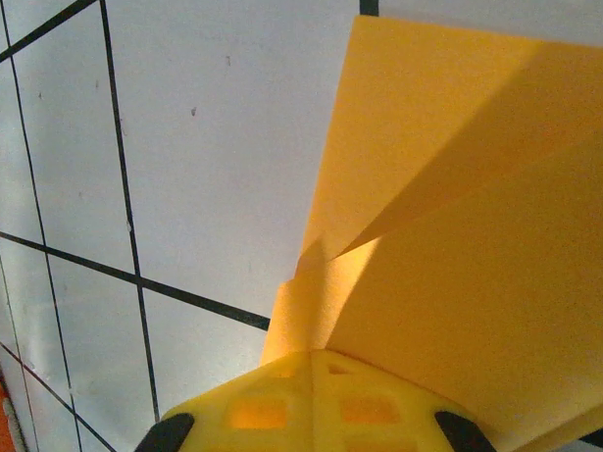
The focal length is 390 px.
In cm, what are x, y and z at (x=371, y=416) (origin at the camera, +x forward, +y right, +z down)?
(7.0, 1.3, 3.5)

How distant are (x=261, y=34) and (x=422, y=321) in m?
0.070

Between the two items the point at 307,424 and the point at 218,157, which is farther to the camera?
the point at 218,157

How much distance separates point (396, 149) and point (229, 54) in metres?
0.051

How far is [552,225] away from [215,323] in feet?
0.307

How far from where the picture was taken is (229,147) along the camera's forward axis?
0.100 m

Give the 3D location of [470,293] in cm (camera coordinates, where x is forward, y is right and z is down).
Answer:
(6.4, 2.8, 1.1)

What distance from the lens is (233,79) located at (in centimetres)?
9.5

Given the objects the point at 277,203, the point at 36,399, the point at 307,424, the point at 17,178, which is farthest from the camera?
the point at 36,399

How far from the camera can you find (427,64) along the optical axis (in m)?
0.064

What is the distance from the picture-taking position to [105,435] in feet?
0.658

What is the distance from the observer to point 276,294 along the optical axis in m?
0.097

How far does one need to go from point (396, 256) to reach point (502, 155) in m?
0.025

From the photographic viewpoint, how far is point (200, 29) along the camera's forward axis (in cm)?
10.0

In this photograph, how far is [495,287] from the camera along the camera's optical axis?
62 millimetres

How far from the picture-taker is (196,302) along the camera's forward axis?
0.403 ft

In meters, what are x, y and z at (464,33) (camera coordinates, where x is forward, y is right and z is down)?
(0.061, 0.026, -0.030)

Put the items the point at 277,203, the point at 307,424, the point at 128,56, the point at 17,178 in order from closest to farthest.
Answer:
the point at 307,424, the point at 277,203, the point at 128,56, the point at 17,178

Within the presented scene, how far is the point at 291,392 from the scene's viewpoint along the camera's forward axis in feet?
0.228

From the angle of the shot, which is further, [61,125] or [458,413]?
[61,125]

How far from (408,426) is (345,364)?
23 mm
